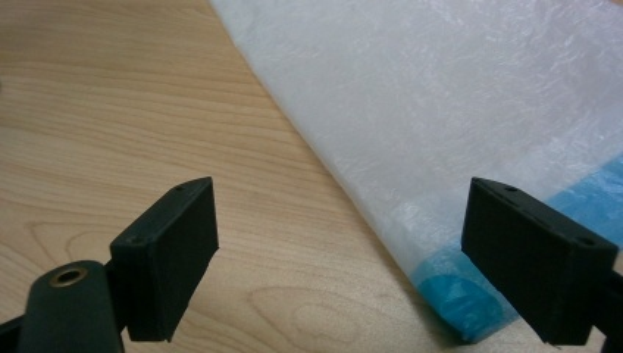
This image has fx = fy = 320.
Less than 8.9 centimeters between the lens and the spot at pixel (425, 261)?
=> no
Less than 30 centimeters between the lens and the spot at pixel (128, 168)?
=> yes
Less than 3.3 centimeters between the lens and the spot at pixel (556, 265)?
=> no
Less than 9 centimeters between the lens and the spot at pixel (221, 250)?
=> no
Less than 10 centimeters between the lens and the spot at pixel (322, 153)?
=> no
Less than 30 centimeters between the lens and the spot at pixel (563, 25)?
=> yes
